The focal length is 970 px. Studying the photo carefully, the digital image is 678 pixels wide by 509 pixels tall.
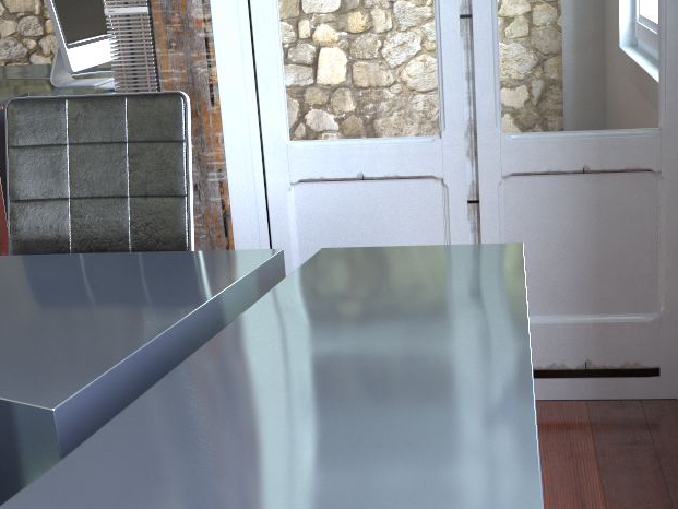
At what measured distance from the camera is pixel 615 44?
2299 mm

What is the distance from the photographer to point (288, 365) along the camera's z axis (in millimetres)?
1356

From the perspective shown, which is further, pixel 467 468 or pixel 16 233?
pixel 16 233

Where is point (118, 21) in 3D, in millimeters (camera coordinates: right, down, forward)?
(-558, -592, 2463)

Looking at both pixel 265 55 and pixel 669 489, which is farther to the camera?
pixel 265 55

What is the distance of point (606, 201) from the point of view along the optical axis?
95.6 inches

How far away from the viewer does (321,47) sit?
2421mm

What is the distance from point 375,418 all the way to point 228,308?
564mm

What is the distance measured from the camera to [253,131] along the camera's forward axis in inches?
98.6

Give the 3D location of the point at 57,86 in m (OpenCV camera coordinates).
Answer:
(-1.11, -0.67, 3.88)

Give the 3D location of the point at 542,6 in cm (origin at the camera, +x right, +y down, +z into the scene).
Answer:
(50, -61, 230)

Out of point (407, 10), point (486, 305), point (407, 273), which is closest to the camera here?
point (486, 305)

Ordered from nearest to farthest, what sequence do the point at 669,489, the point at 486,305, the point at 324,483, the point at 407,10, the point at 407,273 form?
the point at 324,483, the point at 486,305, the point at 407,273, the point at 669,489, the point at 407,10

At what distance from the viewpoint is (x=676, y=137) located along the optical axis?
233cm

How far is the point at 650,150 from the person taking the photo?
235cm

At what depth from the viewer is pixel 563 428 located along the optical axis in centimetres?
246

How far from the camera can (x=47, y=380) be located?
1376 millimetres

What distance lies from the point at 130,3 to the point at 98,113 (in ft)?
1.28

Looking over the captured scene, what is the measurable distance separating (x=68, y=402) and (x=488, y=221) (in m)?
1.40

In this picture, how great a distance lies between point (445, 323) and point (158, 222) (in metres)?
0.96

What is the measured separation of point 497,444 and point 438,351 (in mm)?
269

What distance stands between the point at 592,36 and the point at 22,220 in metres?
1.41

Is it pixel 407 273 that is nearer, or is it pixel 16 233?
pixel 407 273
